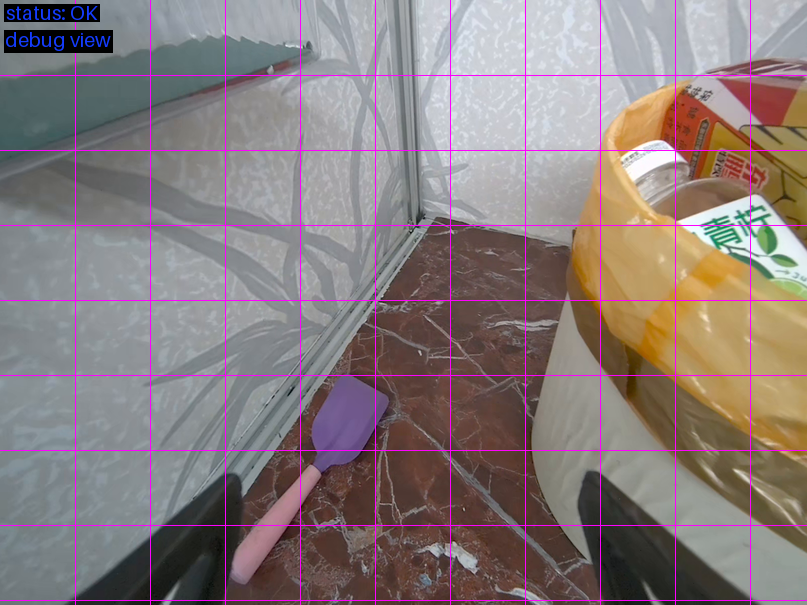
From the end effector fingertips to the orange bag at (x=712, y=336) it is 10.7 cm.
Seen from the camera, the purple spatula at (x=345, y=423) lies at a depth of 38.5 cm.
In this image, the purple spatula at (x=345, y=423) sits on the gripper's left.
